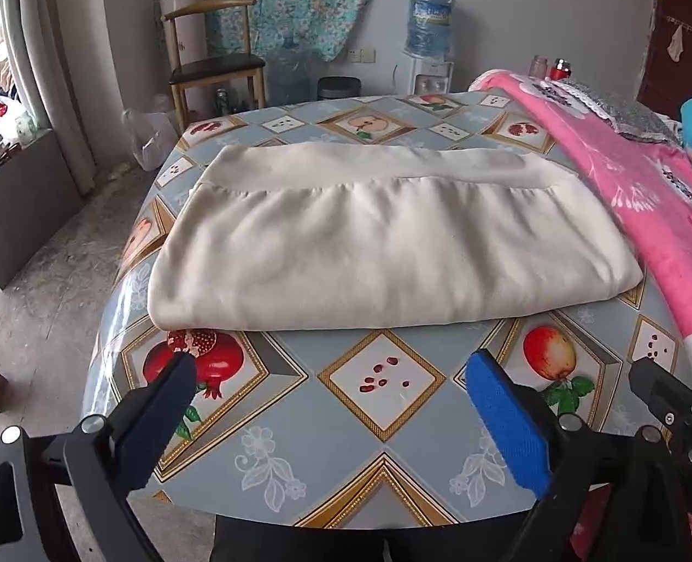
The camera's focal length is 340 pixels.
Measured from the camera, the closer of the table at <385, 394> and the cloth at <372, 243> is the table.
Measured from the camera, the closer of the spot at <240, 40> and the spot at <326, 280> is the spot at <326, 280>.
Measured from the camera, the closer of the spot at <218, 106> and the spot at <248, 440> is the spot at <248, 440>.
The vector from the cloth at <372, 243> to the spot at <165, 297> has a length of 7.0 inches.
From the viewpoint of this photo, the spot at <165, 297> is 9.5 inches away.
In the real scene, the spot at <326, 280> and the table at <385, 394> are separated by 3.8 inches, point to point.
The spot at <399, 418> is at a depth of 8.4 inches.
